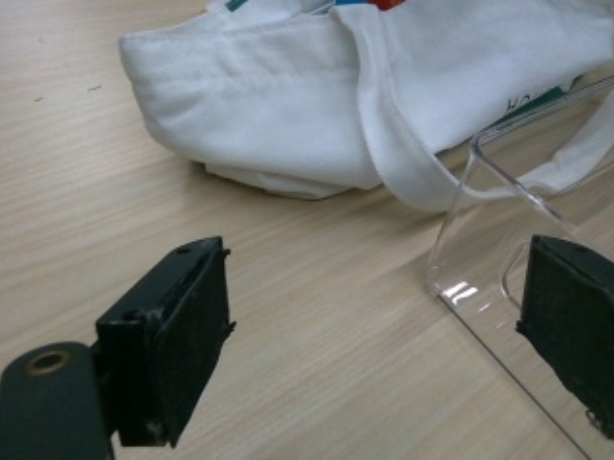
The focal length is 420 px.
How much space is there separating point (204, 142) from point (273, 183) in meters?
0.038

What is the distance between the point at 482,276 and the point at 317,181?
3.61 inches

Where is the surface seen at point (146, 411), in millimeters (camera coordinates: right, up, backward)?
(-26, -29, -69)

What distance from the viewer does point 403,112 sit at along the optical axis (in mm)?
201

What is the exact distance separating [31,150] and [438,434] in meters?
0.254

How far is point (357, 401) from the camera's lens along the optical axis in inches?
6.22

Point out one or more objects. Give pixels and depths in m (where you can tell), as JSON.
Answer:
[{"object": "clear plastic tray", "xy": [551, 202]}, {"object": "white cloth tote bag", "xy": [350, 87], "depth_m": 0.205}]

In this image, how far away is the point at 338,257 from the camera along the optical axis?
0.204 meters

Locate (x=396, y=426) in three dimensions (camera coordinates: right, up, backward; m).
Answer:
(0.033, -0.073, -0.152)

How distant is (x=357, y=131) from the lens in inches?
7.88

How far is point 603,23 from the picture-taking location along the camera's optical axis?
10.07 inches

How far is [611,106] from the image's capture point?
22.3 cm

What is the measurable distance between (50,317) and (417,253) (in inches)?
6.45

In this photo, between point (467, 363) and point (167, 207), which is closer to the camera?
point (467, 363)

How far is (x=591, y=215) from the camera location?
0.230 m

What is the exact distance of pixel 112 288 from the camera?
18.8cm

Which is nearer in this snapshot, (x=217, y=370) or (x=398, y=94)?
(x=217, y=370)

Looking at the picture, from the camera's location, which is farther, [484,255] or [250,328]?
[250,328]
